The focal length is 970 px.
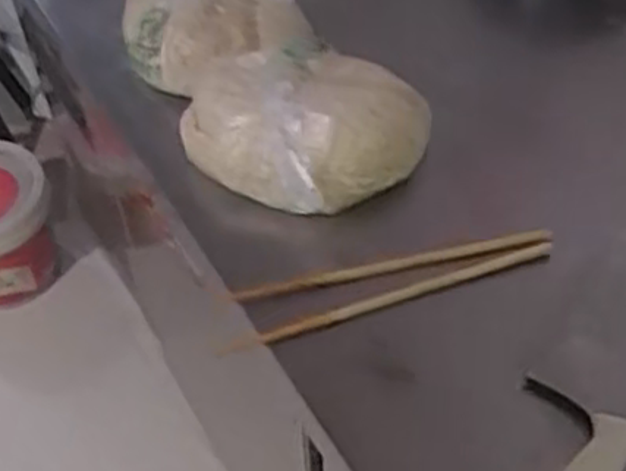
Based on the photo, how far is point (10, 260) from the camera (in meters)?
1.495

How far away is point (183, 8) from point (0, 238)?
2.565 feet

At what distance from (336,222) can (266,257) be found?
0.067 m

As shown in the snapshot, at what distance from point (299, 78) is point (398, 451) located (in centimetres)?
29.2

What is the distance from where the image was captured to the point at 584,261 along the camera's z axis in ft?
2.447

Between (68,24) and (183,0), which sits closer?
(183,0)

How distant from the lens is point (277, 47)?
76.9cm

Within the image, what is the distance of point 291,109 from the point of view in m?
0.727

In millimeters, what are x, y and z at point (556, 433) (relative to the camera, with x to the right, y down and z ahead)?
(160, 130, 646)

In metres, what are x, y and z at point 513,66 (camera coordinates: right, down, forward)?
(0.199, -0.168, 0.972)

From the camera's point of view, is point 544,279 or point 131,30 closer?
point 544,279

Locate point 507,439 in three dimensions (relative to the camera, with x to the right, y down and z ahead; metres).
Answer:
(0.128, 0.134, 0.645)

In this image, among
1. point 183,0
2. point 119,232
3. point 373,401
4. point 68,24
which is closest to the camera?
point 373,401

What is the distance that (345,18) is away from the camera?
3.055 feet

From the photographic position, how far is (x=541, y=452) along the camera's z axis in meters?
0.638

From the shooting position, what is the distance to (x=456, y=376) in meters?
0.672

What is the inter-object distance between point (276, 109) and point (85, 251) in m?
1.047

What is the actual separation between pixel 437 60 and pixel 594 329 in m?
0.380

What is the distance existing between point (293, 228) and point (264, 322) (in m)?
0.093

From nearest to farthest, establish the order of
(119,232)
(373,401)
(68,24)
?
1. (373,401)
2. (68,24)
3. (119,232)

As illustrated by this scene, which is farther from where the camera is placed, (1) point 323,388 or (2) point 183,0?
(2) point 183,0

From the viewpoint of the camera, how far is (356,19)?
0.942m

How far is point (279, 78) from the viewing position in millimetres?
738
